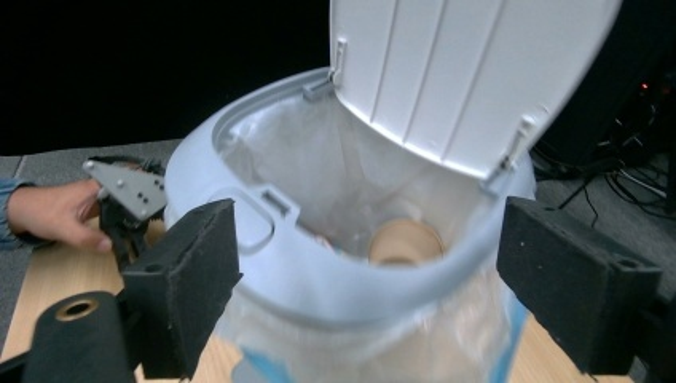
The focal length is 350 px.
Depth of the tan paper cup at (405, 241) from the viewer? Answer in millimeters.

Approx. 343 millimeters.

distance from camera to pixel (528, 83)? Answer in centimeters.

Approx. 18.4 centimeters.

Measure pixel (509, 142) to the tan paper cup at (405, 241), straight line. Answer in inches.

Approx. 6.4 inches.

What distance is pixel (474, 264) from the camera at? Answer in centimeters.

Approx. 15.9 centimeters.

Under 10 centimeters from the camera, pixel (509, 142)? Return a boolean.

False

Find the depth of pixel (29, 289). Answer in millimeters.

Approx. 398 millimeters.

